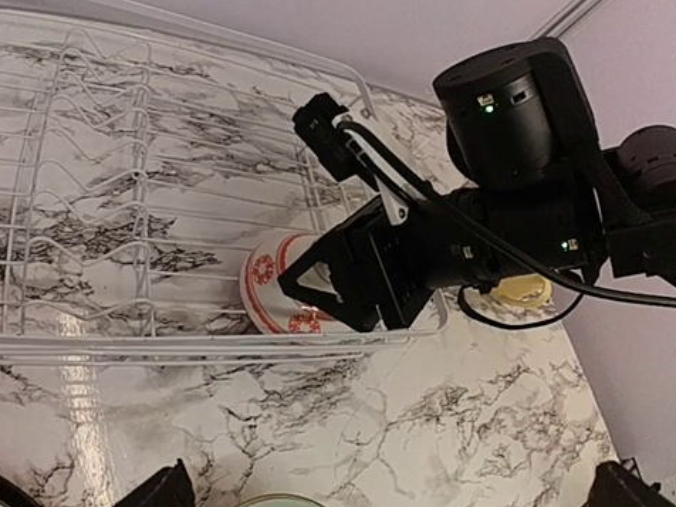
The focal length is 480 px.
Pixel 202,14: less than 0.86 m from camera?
Yes
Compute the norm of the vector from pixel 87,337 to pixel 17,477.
Close to 0.117 m.
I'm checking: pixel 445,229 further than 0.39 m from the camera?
No
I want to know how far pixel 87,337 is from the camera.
Maybe 0.322 m.
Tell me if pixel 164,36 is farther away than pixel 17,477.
Yes
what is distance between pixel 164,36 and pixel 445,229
That's roughly 0.465 m.
